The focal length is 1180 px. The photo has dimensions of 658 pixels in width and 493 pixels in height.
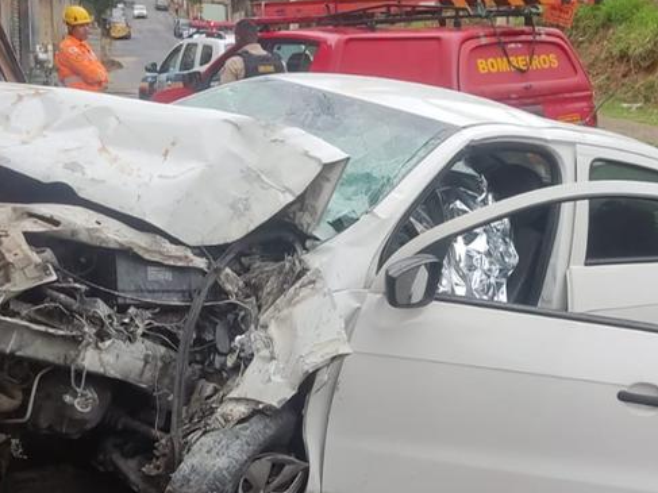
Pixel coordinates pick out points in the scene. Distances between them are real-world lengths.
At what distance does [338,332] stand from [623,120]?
57.7ft

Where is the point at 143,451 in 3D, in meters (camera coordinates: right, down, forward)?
(-0.59, 0.66, 3.86)

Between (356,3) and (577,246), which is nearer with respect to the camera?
(577,246)

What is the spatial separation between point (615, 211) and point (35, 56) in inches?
875

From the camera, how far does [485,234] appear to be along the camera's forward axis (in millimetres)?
4604

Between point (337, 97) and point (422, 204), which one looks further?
point (337, 97)

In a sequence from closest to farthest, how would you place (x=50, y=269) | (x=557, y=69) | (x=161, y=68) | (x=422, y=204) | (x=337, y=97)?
(x=50, y=269) < (x=422, y=204) < (x=337, y=97) < (x=557, y=69) < (x=161, y=68)

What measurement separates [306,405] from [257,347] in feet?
0.82

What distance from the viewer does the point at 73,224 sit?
146 inches

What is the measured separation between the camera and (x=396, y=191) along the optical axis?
161 inches

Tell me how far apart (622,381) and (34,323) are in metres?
1.85

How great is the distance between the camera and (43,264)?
3.50m

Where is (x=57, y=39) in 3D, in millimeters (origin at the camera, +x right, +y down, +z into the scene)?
(-10176, -7799, 45682)

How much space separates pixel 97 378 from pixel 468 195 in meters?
1.79

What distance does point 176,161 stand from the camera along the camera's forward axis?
4.10 m

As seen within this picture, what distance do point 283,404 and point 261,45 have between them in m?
8.05

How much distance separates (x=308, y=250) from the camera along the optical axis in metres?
3.90

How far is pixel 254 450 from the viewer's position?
11.4 feet

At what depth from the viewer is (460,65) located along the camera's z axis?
377 inches

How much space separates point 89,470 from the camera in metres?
4.17

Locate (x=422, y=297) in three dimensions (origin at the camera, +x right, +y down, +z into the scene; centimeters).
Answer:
(29, 16, 366)

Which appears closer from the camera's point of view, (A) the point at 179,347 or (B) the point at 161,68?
(A) the point at 179,347

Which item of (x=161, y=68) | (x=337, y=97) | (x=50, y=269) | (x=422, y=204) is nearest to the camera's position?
(x=50, y=269)
